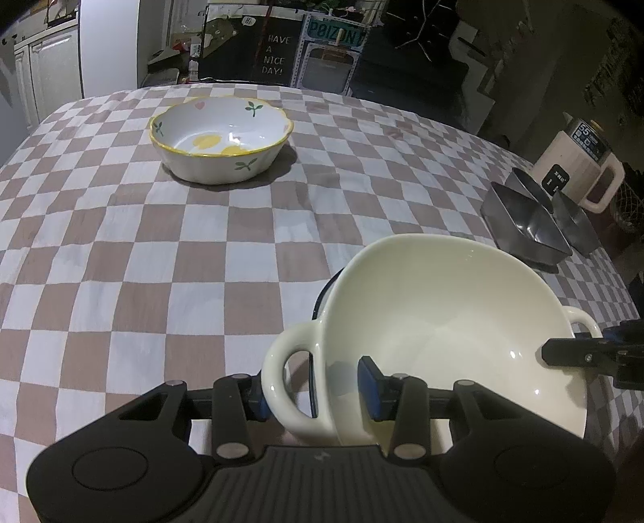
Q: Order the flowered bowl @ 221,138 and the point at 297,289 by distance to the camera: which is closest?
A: The point at 297,289
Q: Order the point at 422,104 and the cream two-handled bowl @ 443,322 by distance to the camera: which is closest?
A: The cream two-handled bowl @ 443,322
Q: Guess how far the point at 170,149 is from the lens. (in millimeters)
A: 216 mm
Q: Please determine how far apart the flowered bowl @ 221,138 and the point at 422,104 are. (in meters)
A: 2.010 m
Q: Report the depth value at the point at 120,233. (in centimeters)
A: 20.8 cm
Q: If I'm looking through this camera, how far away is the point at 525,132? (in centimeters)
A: 228.7 cm
